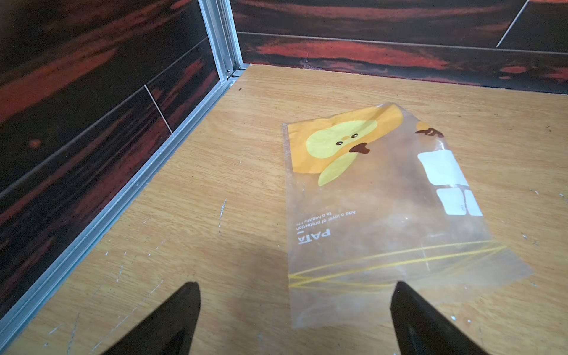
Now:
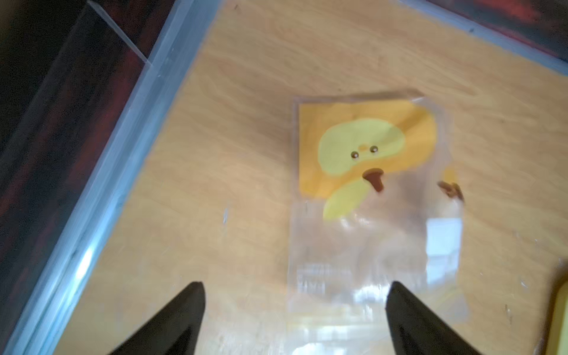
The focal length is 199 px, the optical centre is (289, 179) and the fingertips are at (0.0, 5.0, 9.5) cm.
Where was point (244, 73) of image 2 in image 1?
[243, 116]
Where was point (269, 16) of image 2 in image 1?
[262, 89]
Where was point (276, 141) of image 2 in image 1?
[270, 150]
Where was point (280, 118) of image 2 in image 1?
[273, 136]
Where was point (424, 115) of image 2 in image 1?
[387, 106]
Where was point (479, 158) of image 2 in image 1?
[455, 139]
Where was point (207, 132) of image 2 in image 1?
[210, 151]
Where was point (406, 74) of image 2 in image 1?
[367, 102]
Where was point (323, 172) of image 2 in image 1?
[313, 157]
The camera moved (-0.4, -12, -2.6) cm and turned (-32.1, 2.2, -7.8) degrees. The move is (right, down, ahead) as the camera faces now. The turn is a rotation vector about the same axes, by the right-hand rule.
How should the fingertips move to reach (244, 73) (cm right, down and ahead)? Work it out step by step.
Match in image 1: (243, 116)
Lens distortion: small
Corrected for the turn = (243, 116) rotated by (32.1, -2.2, 7.8) degrees = (234, -69)
Disparity in y = -69 − 73 = -142 px
Pixels from centre = -69 − 179 = -248 px
Depth = (focal length × move down − pixels from centre × move ahead) ÷ disparity = (199 × (-12) − (-248) × (-2.6)) ÷ (-142) = (-2388 − 644.8) ÷ (-142) = -3032.8 ÷ (-142) = 21.4 cm
Right of the camera ≈ -4.9 cm
Down from the camera ≈ -10.7 cm
Offset = (right, down, depth) − fingertips = (-4.9, -10.7, 21.4) − (0.0, 5.0, 9.5) = (-4.9, -15.7, 11.9) cm
Would closing now pinch that exact spot? no
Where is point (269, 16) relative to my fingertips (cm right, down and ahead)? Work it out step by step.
Match in image 1: (262, 89)
Lens distortion: small
Corrected for the turn = (262, 89) rotated by (32.1, -2.2, 7.8) degrees = (266, -129)
Disparity in y = -129 − 16 = -145 px
Pixels from centre = -129 − 179 = -308 px
Depth = (focal length × move down − pixels from centre × move ahead) ÷ disparity = (199 × (-12) − (-308) × (-2.6)) ÷ (-145) = (-2388 − 800.8) ÷ (-145) = -3188.8 ÷ (-145) = 22.0 cm
Right of the camera ≈ -2.2 cm
Down from the camera ≈ -16.9 cm
Offset = (right, down, depth) − fingertips = (-2.2, -16.9, 22.0) − (0.0, 5.0, 9.5) = (-2.2, -21.9, 12.5) cm
Would closing now pinch that exact spot? no
